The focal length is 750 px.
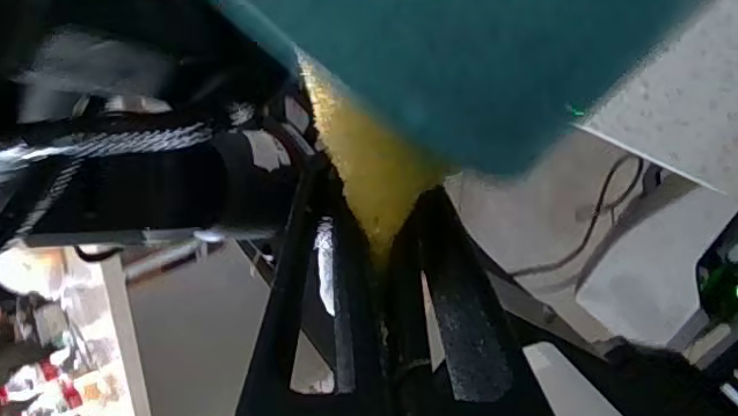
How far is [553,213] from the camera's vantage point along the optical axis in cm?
147.9

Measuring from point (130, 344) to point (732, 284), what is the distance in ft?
3.429

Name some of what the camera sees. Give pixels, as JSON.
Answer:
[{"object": "sponge", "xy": [371, 175]}]

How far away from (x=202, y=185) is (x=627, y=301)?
87.1 cm

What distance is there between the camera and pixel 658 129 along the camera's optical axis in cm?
34.3

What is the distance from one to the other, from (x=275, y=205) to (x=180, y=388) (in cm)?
130.0

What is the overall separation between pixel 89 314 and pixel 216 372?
15.36 inches

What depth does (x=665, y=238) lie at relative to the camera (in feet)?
3.615

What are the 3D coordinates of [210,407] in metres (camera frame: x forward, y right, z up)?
(1.729, -0.376, -0.467)

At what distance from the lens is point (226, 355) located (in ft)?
6.077

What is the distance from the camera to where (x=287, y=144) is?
591 mm

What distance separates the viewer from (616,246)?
116.3 centimetres

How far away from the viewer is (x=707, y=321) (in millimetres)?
1109

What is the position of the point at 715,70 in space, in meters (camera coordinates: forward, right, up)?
(0.313, 0.138, 0.056)

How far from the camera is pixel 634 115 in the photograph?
1.145 ft
